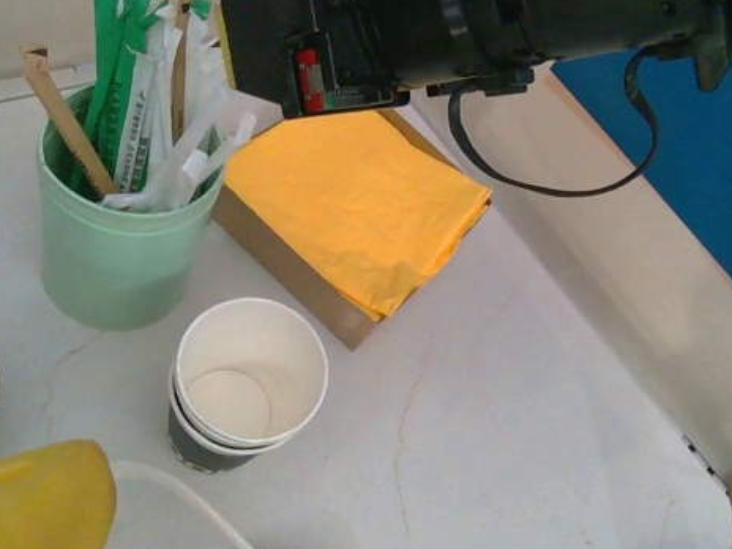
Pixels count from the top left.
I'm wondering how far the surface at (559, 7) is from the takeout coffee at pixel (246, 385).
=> 34.8 centimeters.
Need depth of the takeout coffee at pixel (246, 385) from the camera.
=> 44.8 centimeters.
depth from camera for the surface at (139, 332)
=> 48.6 centimeters.
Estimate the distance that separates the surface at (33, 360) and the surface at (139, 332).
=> 7.1 centimeters.
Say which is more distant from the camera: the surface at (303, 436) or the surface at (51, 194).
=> The surface at (303, 436).
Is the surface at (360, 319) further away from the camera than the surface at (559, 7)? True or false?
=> True.
